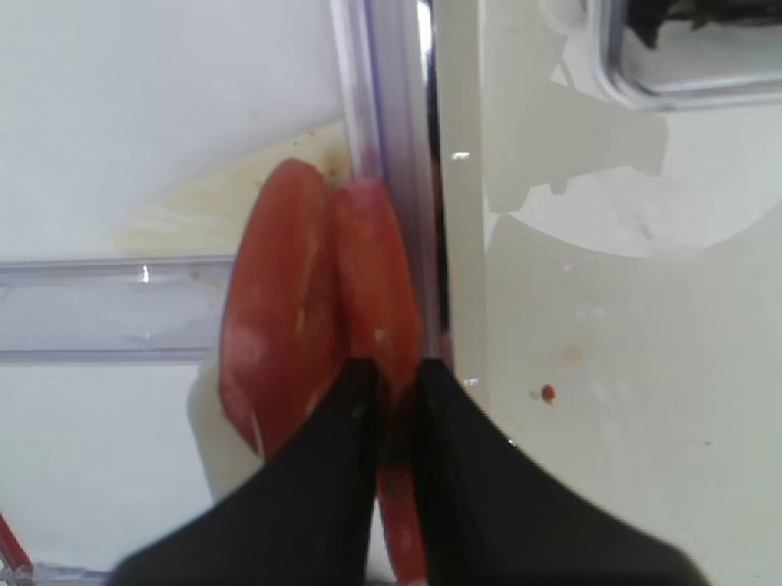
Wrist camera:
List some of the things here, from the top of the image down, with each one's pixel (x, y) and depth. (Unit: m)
metal tray: [710, 66], 0.097 m
clear plastic container: [138, 141], 0.155 m
clear plastic container: [616, 272], 0.155 m
red sausage: [376, 287], 0.114 m
red sausage: [280, 348], 0.112 m

